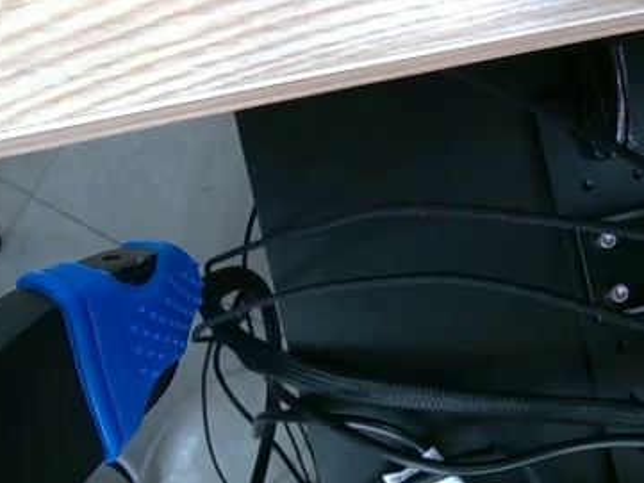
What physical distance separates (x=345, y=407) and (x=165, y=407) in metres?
0.557

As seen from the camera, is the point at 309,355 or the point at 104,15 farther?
the point at 309,355

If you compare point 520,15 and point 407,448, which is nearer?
point 520,15

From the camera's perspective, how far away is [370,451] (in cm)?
37.1

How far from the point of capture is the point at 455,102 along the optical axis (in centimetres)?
37.7

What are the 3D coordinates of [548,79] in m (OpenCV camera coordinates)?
(0.125, -0.090, 0.375)

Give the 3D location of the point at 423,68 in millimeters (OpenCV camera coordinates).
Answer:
(23, -38, 154)

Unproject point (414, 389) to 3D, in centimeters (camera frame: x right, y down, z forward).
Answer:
(4.7, 7.4, 34.8)

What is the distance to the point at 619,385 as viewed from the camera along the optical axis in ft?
1.220

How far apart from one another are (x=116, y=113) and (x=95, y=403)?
0.231ft

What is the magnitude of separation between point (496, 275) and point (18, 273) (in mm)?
683

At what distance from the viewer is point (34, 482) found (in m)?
0.086

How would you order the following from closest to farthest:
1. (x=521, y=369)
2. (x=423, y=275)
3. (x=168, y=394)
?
(x=423, y=275) → (x=521, y=369) → (x=168, y=394)

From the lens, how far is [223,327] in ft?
1.337

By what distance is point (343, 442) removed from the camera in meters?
0.375

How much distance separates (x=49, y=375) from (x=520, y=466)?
0.979 ft

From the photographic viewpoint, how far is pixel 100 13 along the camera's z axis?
0.148 meters

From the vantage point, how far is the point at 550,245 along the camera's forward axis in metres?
0.372

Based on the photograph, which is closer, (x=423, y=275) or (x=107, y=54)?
(x=107, y=54)

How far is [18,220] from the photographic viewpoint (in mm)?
886

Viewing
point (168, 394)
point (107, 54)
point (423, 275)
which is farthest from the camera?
point (168, 394)

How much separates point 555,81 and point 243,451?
641 mm

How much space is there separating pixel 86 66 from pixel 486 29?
0.083 meters
